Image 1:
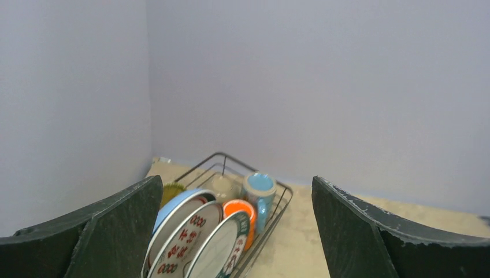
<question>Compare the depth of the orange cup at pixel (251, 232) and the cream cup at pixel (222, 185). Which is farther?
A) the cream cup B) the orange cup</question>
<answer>A)</answer>
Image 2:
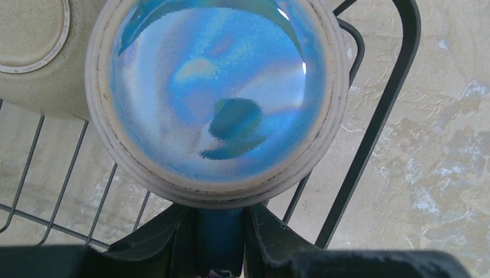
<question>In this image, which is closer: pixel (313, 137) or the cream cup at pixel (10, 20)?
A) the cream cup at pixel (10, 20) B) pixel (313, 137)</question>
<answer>B)</answer>
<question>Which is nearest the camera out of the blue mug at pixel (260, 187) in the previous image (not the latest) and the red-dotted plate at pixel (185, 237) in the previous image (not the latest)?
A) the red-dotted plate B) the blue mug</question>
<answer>A)</answer>
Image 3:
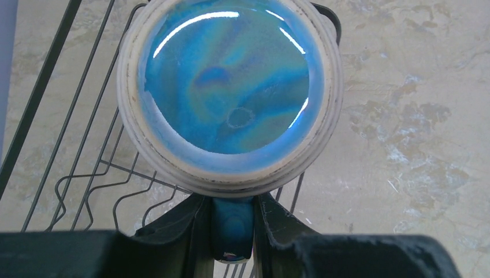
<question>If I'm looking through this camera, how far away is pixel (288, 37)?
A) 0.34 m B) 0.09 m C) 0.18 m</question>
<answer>B)</answer>
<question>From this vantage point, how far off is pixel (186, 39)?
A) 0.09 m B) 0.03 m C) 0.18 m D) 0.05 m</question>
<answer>A)</answer>
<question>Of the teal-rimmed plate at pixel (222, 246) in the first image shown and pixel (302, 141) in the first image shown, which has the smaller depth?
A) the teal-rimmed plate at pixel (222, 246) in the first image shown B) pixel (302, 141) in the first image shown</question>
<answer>A)</answer>
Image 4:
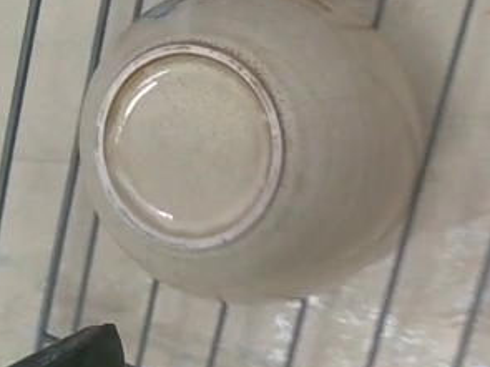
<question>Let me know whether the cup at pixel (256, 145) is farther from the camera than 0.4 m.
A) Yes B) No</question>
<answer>B)</answer>
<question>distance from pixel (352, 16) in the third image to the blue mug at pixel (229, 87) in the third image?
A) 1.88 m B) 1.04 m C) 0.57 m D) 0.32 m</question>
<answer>D)</answer>
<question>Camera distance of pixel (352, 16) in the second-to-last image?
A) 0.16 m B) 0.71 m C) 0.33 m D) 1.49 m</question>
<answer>C)</answer>
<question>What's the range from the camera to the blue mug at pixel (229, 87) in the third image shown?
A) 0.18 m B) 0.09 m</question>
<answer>B)</answer>
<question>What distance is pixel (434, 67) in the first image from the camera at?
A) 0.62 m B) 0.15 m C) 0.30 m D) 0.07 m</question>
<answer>A)</answer>
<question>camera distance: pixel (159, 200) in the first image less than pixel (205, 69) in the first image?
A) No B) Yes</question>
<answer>B)</answer>
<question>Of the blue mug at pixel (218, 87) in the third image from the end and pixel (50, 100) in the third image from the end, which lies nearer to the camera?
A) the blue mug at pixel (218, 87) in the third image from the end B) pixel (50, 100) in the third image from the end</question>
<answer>A)</answer>
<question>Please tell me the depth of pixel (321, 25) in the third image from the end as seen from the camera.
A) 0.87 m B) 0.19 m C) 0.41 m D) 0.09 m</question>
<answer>D)</answer>
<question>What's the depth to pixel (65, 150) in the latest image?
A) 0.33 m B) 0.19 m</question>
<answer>A)</answer>
